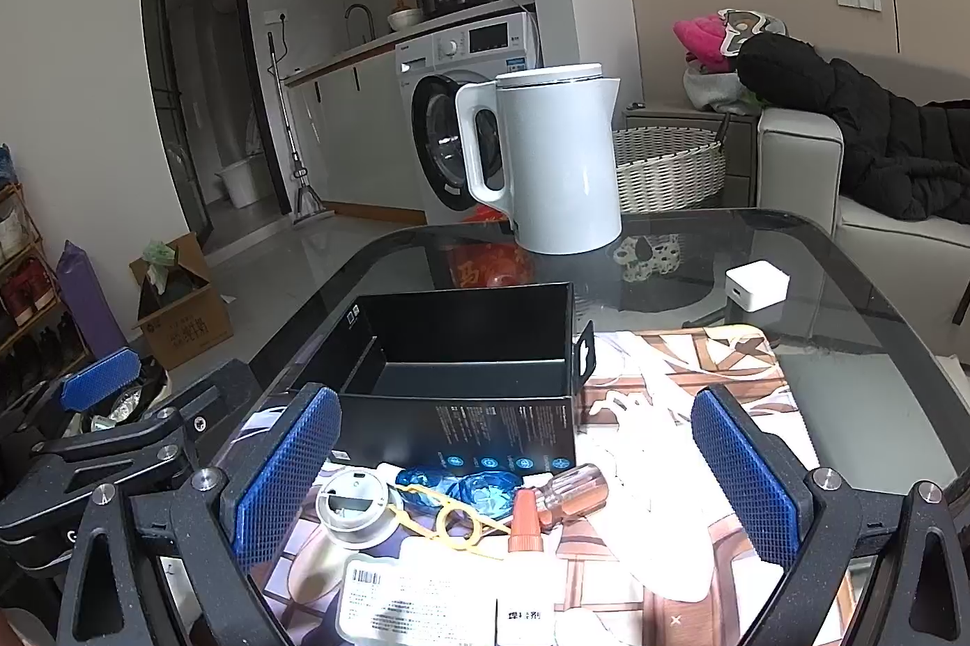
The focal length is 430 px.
I'm about to grab the white kettle @ column 559, row 197. How wide is it?
=> 19.3 cm.
In the actual world, the white kettle @ column 559, row 197 is how far from the cardboard box @ column 191, row 326?
=> 137.9 cm.
Which would the camera see as farther away: the wicker basket @ column 668, row 168 or the cardboard box @ column 191, row 326?
=> The cardboard box.
